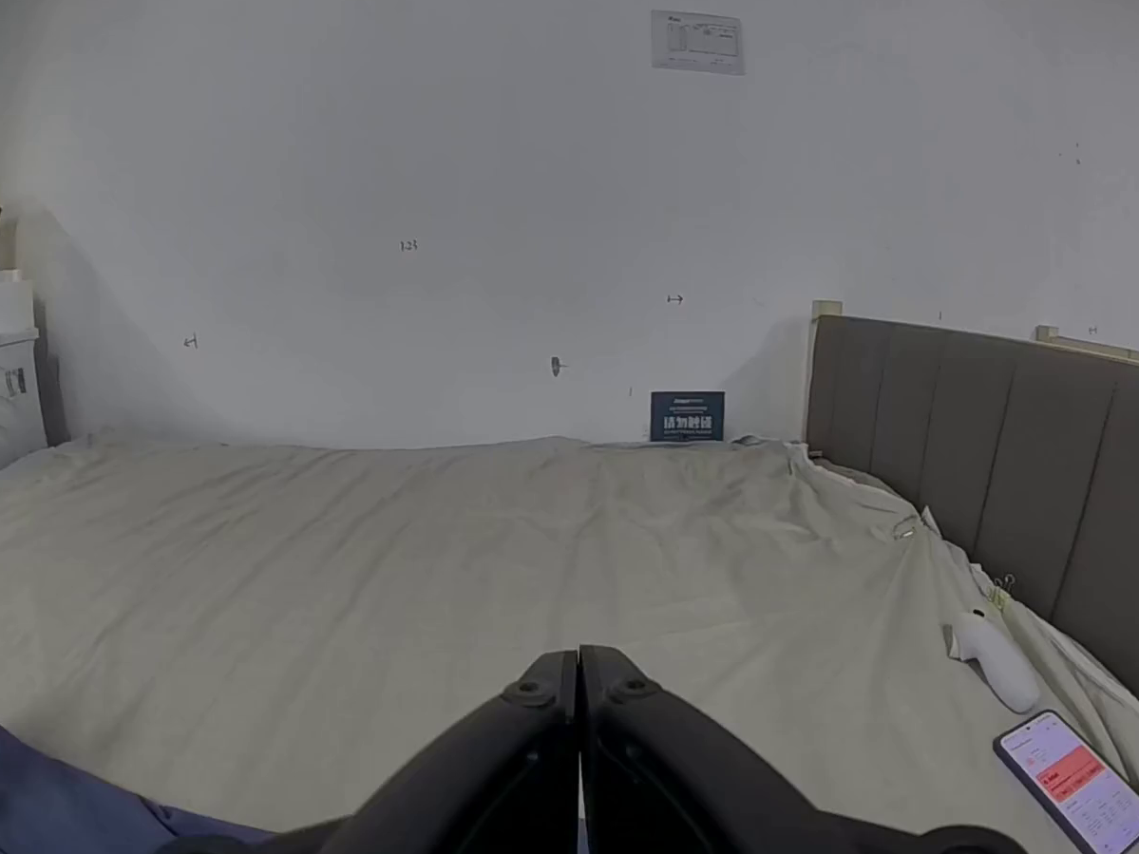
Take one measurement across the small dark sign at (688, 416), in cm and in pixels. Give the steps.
True size ≈ 17.5 cm
Edge pixels: (651, 416), (723, 416)
Size in pixels = 723 - 651 = 72 px
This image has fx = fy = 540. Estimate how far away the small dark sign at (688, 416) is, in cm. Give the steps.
Depth = focal length × true size / size in pixels = 540 × 17.5 / 72 = 131.2 cm
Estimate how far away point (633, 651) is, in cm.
48.9
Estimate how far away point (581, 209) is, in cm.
114.6
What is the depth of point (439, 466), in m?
1.038
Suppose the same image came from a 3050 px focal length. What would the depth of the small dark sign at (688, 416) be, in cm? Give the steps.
Depth = focal length × true size / size in pixels = 3050 × 17.5 / 72 = 741.3 cm
